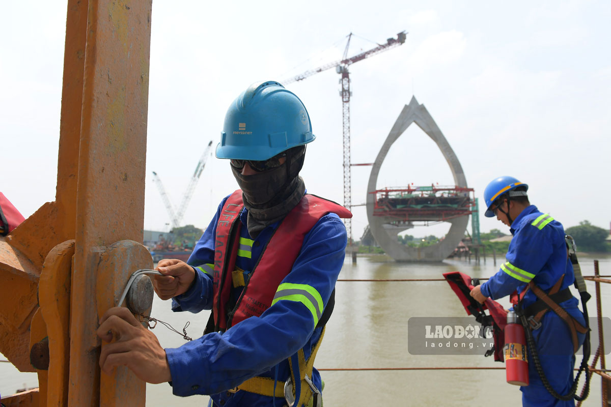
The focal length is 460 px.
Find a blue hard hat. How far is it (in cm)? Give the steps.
Position in the image: (264, 123)
Opposite edges: (216, 146), (304, 106)
Apparent size = √((304 - 216)² + (146 - 106)²) = 97 px
Actual size ≈ 25.3 cm
Distance from the camera = focal length · actual size / apparent size = 460 · 25.3 / 97 = 120.0 cm
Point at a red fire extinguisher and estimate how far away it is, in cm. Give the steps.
Position in the image: (516, 352)
Opposite edges: (512, 311), (519, 385)
Apparent size = √((519 - 512)² + (385 - 311)²) = 74 px
Actual size ≈ 33.9 cm
Distance from the camera = focal length · actual size / apparent size = 460 · 33.9 / 74 = 210.7 cm
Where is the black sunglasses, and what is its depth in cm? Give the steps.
Position in the image: (259, 164)
Opposite edges: (231, 166), (286, 155)
Apparent size = √((286 - 231)² + (166 - 155)²) = 56 px
Actual size ≈ 14.6 cm
Distance from the camera = focal length · actual size / apparent size = 460 · 14.6 / 56 = 119.9 cm
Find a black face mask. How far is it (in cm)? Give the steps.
Position in the image: (272, 192)
Opposite edges: (247, 226), (305, 149)
Apparent size = √((305 - 247)² + (226 - 149)²) = 96 px
Actual size ≈ 26.0 cm
Distance from the camera = focal length · actual size / apparent size = 460 · 26.0 / 96 = 124.6 cm
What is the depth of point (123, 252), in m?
0.88
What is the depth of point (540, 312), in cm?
208.3
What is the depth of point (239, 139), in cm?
118.7
